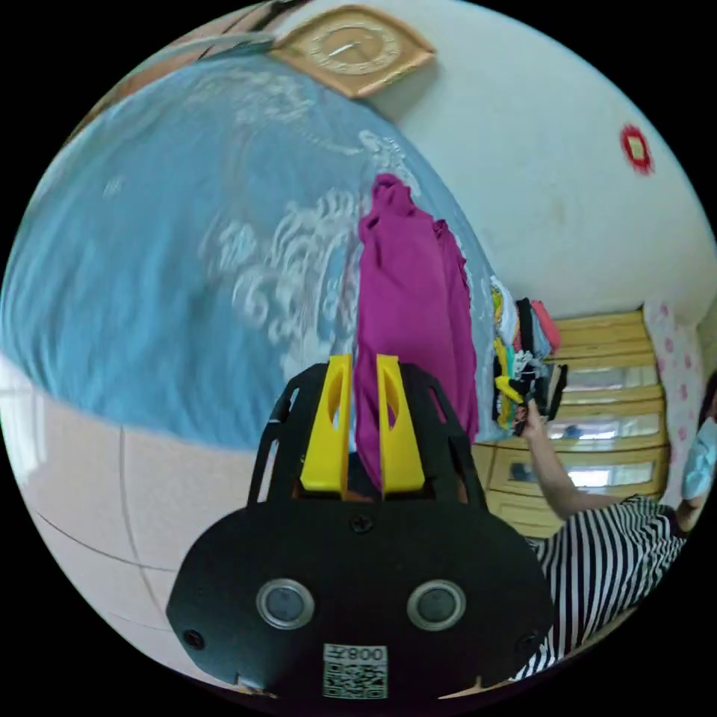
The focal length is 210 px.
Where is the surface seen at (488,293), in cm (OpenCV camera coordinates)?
(79.3, -45.4, 112.3)

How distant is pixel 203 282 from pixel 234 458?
90.3 cm

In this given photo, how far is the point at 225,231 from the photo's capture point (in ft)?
0.677

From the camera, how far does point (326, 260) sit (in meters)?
0.318

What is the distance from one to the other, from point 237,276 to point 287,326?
9.4 centimetres

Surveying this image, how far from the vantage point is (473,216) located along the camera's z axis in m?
0.979

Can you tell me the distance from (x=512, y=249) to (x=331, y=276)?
1524mm

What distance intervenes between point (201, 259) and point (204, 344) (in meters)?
0.106

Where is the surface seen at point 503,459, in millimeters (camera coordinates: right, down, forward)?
(1517, 1008, 1813)

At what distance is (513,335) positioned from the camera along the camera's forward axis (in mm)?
1297

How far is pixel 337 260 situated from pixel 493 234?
134.3 centimetres

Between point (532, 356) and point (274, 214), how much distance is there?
1.820 meters

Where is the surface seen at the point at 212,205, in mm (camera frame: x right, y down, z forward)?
(-202, -216, 188)

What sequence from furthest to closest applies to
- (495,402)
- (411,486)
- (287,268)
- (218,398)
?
1. (495,402)
2. (287,268)
3. (218,398)
4. (411,486)

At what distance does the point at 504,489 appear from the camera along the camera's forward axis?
1662 mm

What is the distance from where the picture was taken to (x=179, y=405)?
0.171m

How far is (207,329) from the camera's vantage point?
0.197 meters

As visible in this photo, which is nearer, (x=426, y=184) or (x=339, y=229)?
(x=339, y=229)

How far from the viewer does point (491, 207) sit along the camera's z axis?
87.1 cm

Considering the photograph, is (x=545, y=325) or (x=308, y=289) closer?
(x=308, y=289)

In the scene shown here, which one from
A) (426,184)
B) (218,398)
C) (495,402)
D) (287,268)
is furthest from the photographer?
(495,402)

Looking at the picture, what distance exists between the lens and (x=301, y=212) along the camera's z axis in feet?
0.942

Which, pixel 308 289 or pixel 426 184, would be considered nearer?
pixel 308 289
